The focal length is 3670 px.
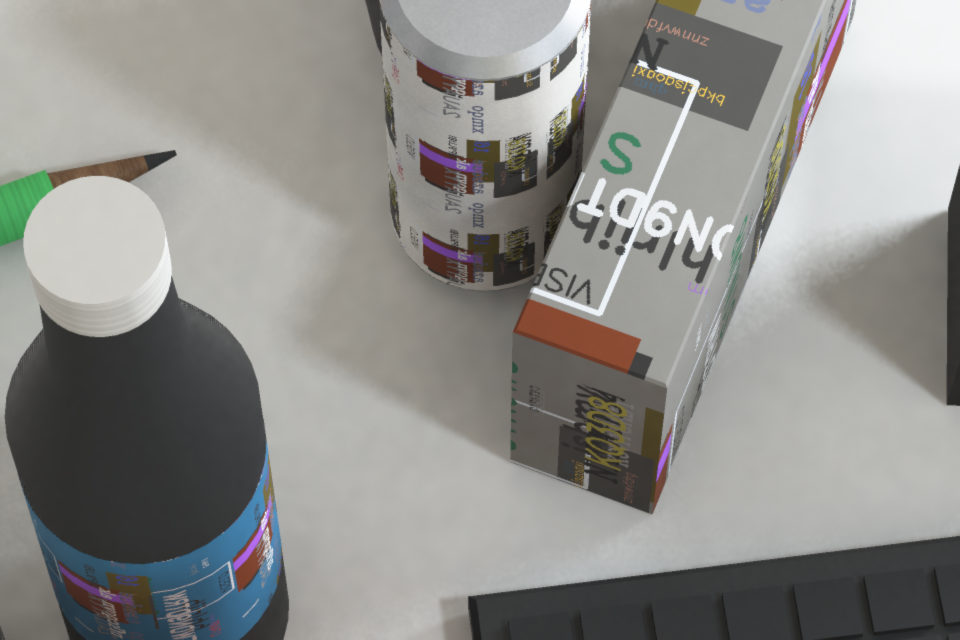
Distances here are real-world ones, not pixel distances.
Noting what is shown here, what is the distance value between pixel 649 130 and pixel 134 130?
0.17 m

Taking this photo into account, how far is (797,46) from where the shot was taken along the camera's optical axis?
95.4 centimetres

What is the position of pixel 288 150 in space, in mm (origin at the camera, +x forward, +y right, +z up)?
(1042, -54, 48)

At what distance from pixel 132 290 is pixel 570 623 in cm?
23.8

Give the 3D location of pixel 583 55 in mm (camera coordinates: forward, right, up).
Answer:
(930, 26, 67)

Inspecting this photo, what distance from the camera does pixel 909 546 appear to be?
97.8 cm

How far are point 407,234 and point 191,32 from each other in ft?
0.32

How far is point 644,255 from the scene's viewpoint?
0.93 metres

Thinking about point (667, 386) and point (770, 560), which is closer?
point (667, 386)

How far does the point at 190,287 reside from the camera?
1024mm

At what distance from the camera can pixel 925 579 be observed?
0.97m

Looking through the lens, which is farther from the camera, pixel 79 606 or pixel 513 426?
pixel 513 426

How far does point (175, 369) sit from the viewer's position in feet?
2.68

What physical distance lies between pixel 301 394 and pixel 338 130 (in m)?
0.08

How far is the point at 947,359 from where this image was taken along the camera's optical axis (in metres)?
1.01

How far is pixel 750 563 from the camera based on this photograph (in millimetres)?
977

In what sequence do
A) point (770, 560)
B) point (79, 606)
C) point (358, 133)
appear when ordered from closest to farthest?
1. point (79, 606)
2. point (770, 560)
3. point (358, 133)
